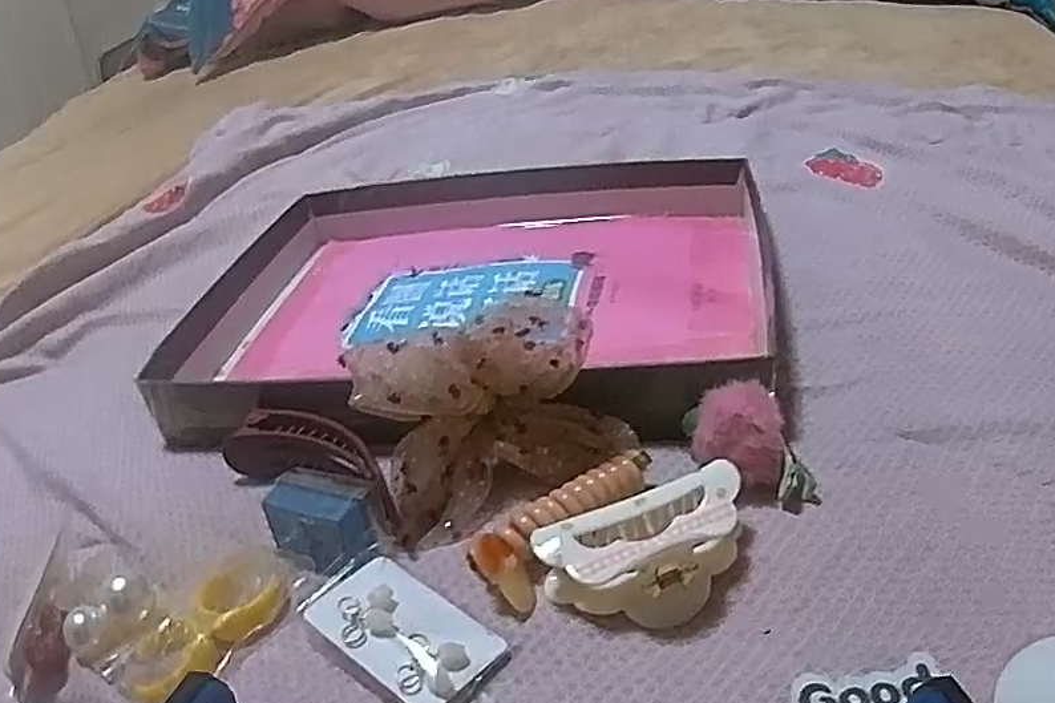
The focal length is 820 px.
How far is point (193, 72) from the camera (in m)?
1.248
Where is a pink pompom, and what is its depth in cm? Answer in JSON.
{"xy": [736, 421], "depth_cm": 31.5}
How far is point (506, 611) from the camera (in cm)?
30.0
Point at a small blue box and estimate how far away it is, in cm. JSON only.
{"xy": [315, 512], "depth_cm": 31.5}
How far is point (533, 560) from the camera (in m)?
0.305
